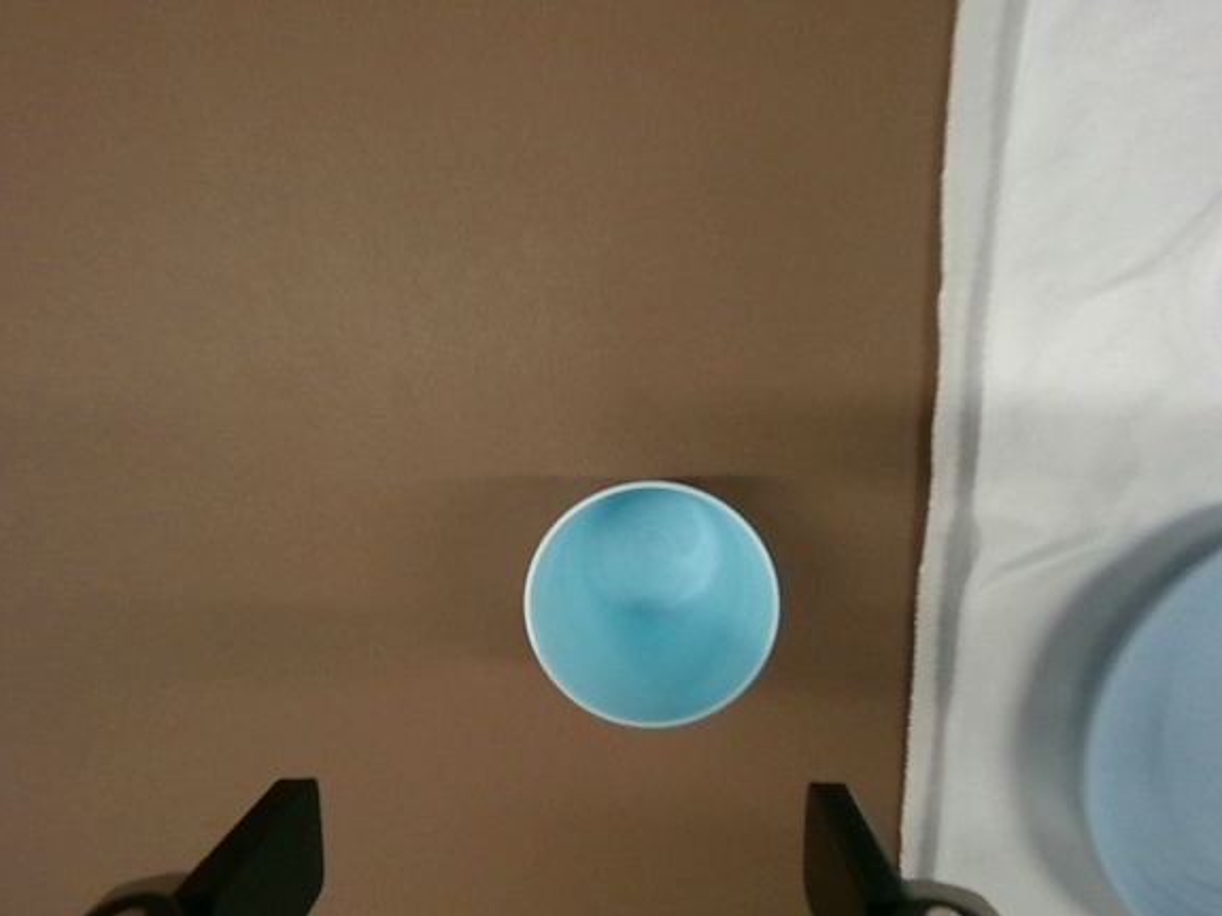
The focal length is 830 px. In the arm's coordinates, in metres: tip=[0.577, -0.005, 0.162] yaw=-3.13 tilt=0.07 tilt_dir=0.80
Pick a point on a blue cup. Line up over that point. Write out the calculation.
Blue cup: pixel (653, 583)
Where the gripper would land: (604, 642)
Gap right in the picture ≈ 0.017 m
Gap up in the picture ≈ 0.014 m
Picture right, in the arm's axes = (cos(yaw), sin(yaw)) = (cos(-3.13), sin(-3.13)) = (-1.000, -0.012)
Picture up, in the arm's axes = (-sin(yaw), cos(yaw)) = (0.012, -1.000)
Move = gap right × picture right + gap up × picture up = 0.017 × (-1.000, -0.012) + 0.014 × (0.012, -1.000) = (-0.017, -0.014) m
Goal = tip + move = (0.577, -0.005) + (-0.017, -0.014) = (0.560, -0.019) m
Length of the move = √((-0.017)² + (-0.014)²) = 0.022 m
Already lined up (within 0.02 m)? 0.022 ≥ 0.02, so no
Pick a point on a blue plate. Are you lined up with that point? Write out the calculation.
Blue plate: pixel (1186, 744)
Where the gripper would land: (604, 642)
Gap right in the picture ≈ 0.226 m
Gap up in the picture ≈ -0.053 m
Picture right, in the arm's axes = (cos(yaw), sin(yaw)) = (cos(-3.13), sin(-3.13)) = (-1.000, -0.012)
Picture up, in the arm's axes = (-sin(yaw), cos(yaw)) = (0.012, -1.000)
Move = gap right × picture right + gap up × picture up = 0.226 × (-1.000, -0.012) + (-0.053) × (0.012, -1.000) = (-0.227, 0.050) m
Goal = tip + move = (0.577, -0.005) + (-0.227, 0.050) = (0.350, 0.045) m
Length of the move = √((-0.227)² + 0.050²) = 0.232 m
Lined up (within 0.02 m)? 0.232 ≥ 0.02, so no
